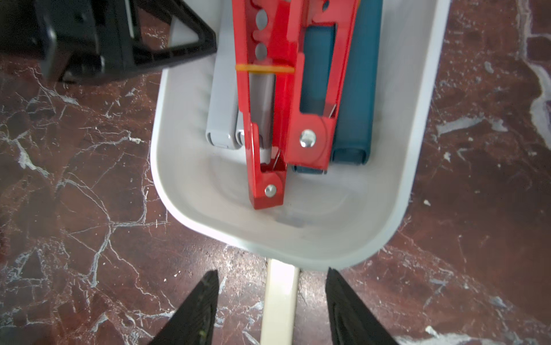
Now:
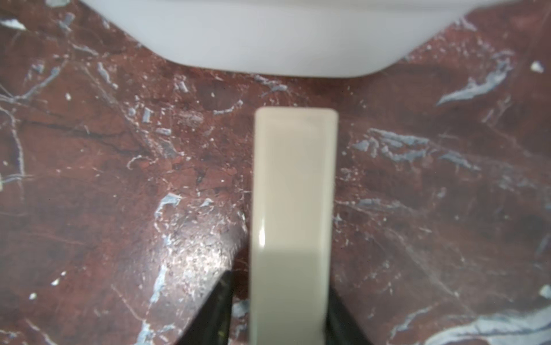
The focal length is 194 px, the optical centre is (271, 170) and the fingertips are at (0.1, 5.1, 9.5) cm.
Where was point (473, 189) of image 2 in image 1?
[387, 264]
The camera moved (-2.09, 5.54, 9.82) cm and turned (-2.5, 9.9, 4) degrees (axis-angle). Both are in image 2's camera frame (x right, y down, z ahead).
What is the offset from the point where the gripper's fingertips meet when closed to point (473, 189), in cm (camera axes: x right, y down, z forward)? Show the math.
Same point in image 1: (387, 264)
Lens distortion: small
Corrected for the turn = (387, 264) rotated by (2.5, -9.9, -4) degrees = (349, 240)
Shift in x = 349 - 473 = -124 px
Pixels from centre = 349 - 271 = 78 px
Depth = (focal length * move right - pixels from centre * move ahead) / shift = (194 * (-2.09) - 78 * 9.82) / (-124) = (-405.46 - 765.96) / (-124) = -1171.42 / (-124) = 9.4 cm
Right of the camera = (x - centre x) * depth / focal length = (473 - 271) * 9.4 / 194 = 9.8 cm
Down from the camera = (y - centre y) * depth / focal length = (189 - 170) * 9.4 / 194 = 0.9 cm
Offset = (right, down, depth) - fingertips = (9.8, 0.9, 9.4) - (0.1, 5.1, 9.5) = (9.7, -4.2, -0.1) cm
Between the fingers? no
